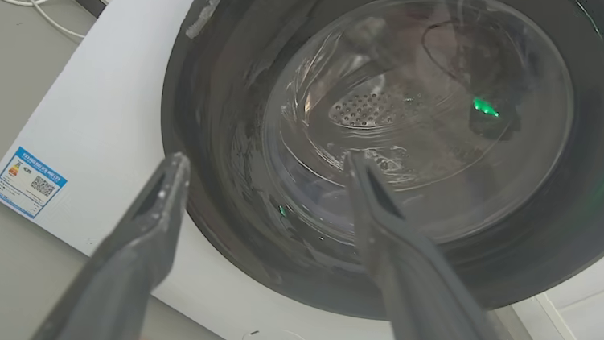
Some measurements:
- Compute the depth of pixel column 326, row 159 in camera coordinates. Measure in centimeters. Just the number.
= 49.1
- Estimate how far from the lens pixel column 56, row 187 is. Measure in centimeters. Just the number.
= 49.1
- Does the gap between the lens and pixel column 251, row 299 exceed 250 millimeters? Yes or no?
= Yes
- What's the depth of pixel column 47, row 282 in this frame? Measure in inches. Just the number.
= 21.2
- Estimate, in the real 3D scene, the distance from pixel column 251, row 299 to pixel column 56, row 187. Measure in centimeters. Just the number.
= 31.5
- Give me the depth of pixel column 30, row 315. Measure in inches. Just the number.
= 19.6
